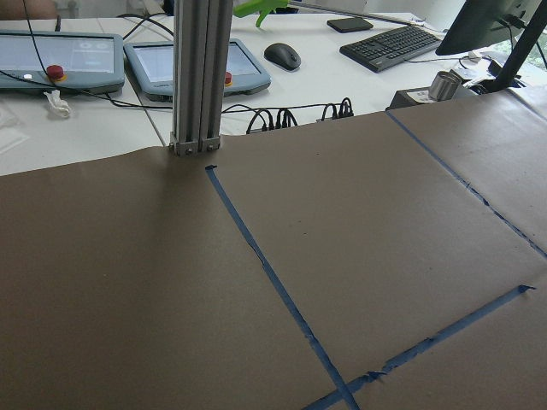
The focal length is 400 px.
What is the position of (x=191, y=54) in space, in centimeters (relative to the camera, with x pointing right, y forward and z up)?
(-9.8, 47.1, 18.2)

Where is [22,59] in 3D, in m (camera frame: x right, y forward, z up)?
(-0.509, 0.801, 0.300)

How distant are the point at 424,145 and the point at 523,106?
0.40 m

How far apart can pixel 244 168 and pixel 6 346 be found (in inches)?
13.97

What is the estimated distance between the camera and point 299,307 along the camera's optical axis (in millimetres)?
444

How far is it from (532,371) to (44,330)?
1.692 feet

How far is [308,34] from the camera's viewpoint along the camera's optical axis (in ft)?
4.08

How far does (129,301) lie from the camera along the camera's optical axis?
0.41m

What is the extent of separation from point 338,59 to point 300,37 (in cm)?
15.1

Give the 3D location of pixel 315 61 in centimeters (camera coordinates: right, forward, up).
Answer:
(11.8, 111.8, 40.9)

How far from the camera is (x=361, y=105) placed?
39.00 inches

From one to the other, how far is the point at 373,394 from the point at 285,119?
0.52 meters

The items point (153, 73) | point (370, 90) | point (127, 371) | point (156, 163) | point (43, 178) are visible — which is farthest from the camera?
point (370, 90)

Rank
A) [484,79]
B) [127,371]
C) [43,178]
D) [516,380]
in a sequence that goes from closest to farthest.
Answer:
[127,371], [516,380], [43,178], [484,79]

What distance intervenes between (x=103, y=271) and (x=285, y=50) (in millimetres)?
824

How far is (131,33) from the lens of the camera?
1011 mm

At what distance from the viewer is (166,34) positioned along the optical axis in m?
1.04

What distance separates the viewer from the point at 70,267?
424 mm

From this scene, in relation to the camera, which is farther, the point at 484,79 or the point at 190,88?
the point at 484,79

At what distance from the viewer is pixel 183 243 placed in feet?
1.55

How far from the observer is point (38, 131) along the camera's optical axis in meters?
0.71

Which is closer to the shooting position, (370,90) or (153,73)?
(153,73)

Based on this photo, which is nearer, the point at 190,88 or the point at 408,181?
the point at 190,88
